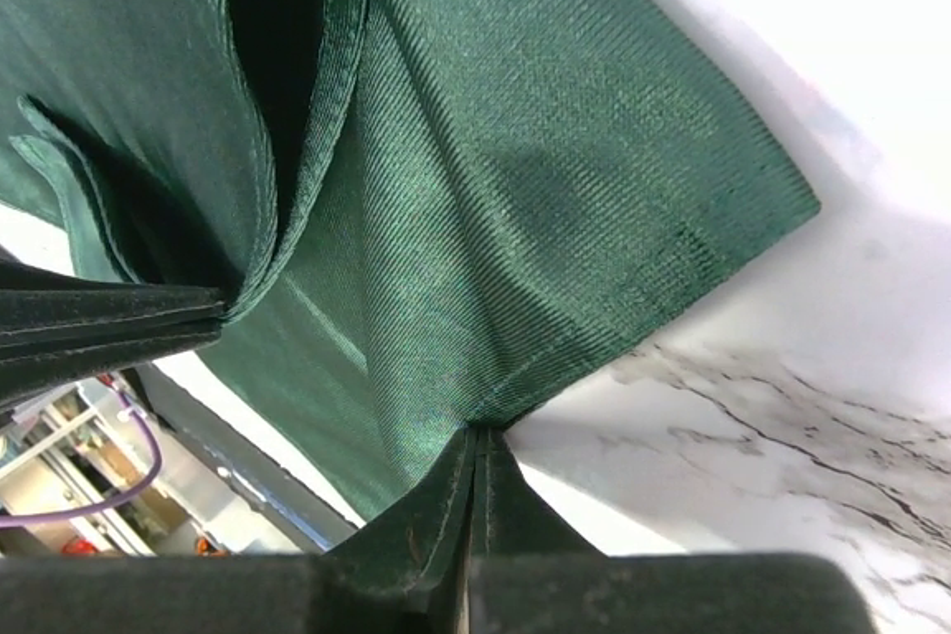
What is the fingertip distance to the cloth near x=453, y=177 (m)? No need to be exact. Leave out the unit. 0.07
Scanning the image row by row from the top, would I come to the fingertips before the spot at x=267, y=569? yes
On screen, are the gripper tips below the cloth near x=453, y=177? yes
